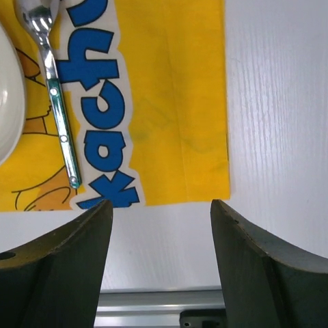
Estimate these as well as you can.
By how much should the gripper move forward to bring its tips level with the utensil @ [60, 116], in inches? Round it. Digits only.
5

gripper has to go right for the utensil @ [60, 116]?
no

